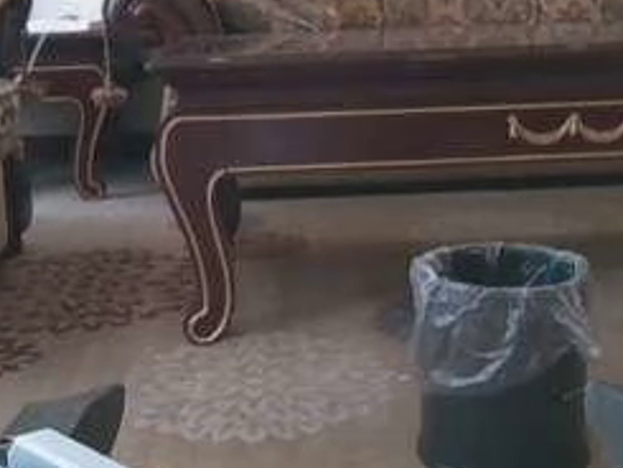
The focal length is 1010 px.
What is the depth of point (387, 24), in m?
3.31
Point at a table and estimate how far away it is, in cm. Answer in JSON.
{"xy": [609, 95], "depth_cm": 175.2}
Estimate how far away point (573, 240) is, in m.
2.38
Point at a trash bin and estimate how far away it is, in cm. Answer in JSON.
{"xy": [504, 326], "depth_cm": 121.0}
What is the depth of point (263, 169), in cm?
174.2
